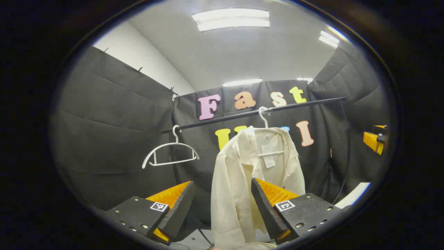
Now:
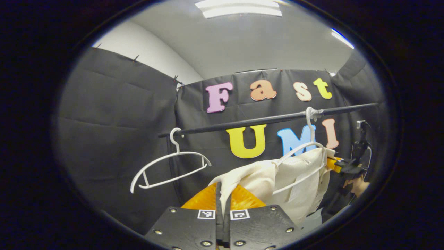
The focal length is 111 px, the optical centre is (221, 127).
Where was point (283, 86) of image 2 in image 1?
[261, 96]
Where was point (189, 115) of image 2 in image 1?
[184, 122]
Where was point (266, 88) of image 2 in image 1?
[248, 98]
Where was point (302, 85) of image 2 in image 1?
[279, 94]
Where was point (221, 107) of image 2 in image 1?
[211, 115]
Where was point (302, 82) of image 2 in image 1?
[279, 91]
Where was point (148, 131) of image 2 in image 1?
[152, 134]
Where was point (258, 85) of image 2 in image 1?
[241, 96]
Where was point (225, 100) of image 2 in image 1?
[214, 109]
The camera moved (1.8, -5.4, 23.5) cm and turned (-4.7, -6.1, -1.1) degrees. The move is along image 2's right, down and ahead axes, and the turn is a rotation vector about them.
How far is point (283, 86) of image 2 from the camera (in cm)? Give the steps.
In image 1: (261, 96)
Lens distortion: too large to triangulate
Estimated depth ≈ 83.7 cm
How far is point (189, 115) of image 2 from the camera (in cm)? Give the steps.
In image 1: (184, 122)
Lens distortion: small
Corrected for the turn = (184, 122) rotated by (4.7, 6.1, 1.1) degrees = (197, 113)
Parallax in x = 197 - 189 = 8 px, too small to triangulate
Estimated depth ≈ 101.1 cm
